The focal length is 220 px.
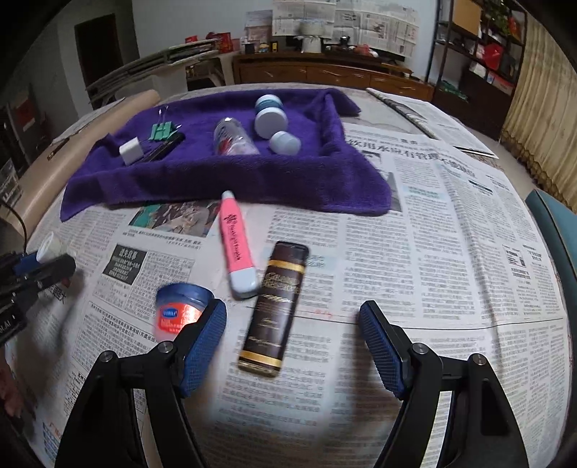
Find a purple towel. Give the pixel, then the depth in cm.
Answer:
(215, 180), 16.1 cm

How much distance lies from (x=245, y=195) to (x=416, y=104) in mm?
490

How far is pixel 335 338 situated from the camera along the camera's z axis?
0.373 ft

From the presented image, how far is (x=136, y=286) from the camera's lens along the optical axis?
129mm

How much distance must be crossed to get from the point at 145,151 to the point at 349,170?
268 mm

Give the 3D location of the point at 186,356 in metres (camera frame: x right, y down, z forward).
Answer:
(-0.039, 0.040, 0.067)

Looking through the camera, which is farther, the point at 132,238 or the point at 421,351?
the point at 132,238

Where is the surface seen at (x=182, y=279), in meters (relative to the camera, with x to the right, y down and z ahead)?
(-0.073, 0.022, 0.134)

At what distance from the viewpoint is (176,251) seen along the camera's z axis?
14.6cm

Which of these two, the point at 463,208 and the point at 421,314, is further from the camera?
the point at 463,208

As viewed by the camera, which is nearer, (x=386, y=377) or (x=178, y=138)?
(x=386, y=377)

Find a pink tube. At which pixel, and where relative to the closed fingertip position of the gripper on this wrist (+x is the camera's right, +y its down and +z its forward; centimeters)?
(235, 245), offset (-3.7, -3.7, 0.6)

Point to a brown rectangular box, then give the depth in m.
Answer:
(275, 309), 0.114 m

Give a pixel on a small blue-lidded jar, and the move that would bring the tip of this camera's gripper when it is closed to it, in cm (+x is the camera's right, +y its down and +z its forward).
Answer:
(179, 309), offset (-6.0, -0.4, -2.8)

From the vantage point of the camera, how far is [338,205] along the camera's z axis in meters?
0.166

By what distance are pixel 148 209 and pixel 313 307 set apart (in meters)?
0.169

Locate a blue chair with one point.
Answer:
[555,223]

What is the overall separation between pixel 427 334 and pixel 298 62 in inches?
82.39

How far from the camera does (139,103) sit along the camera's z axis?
1.202ft

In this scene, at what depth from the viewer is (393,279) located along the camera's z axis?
0.440ft

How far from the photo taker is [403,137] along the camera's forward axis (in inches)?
9.99

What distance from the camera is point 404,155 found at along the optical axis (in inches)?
8.88
